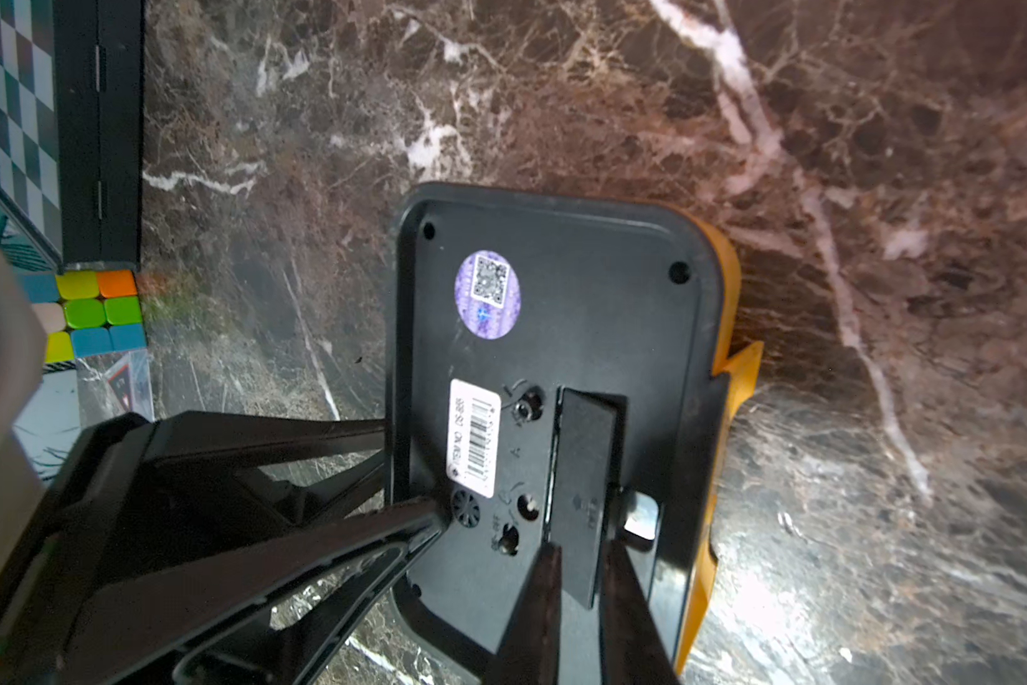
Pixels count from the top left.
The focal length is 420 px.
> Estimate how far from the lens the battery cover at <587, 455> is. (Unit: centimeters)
10.8 centimeters
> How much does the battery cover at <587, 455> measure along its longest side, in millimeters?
53 millimeters
